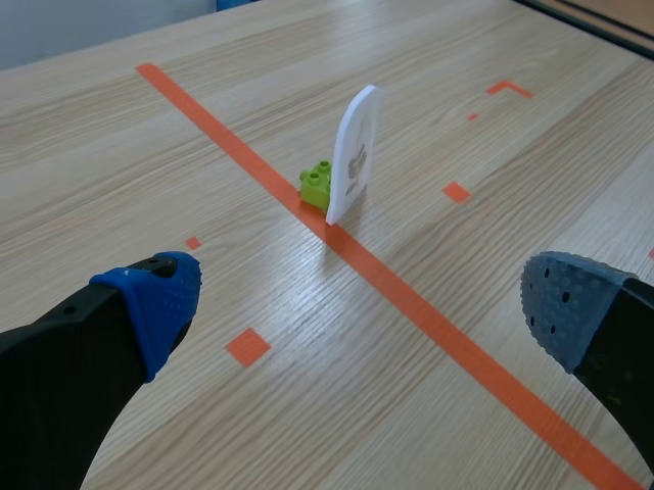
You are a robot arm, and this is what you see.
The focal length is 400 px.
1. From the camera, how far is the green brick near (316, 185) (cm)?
About 30.5 centimeters from the camera.
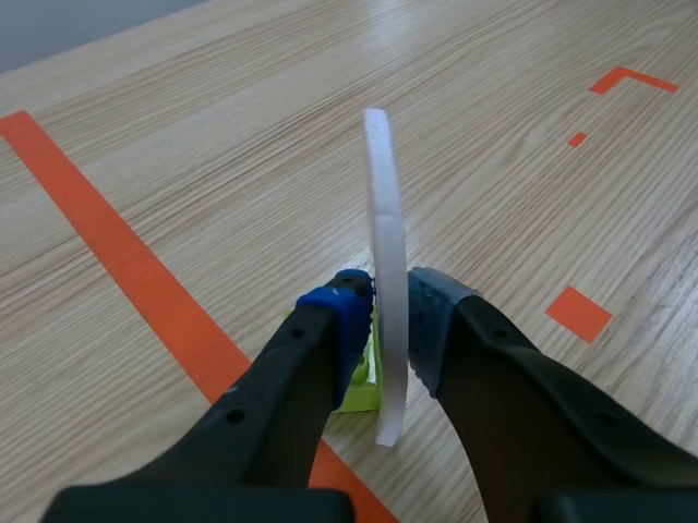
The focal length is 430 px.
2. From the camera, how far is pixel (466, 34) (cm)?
About 32.0 centimeters from the camera.
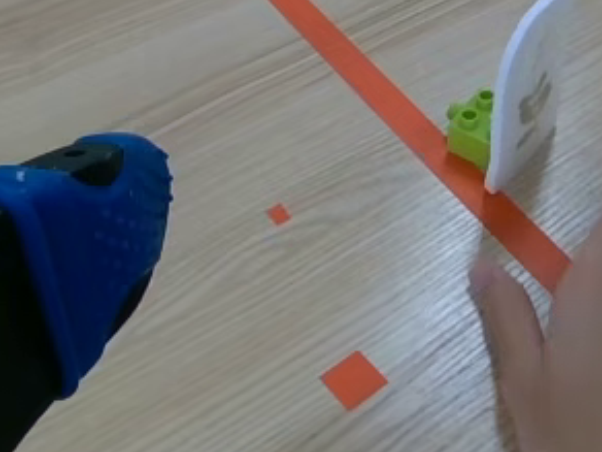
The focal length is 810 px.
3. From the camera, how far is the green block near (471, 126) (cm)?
About 37.8 centimeters from the camera.
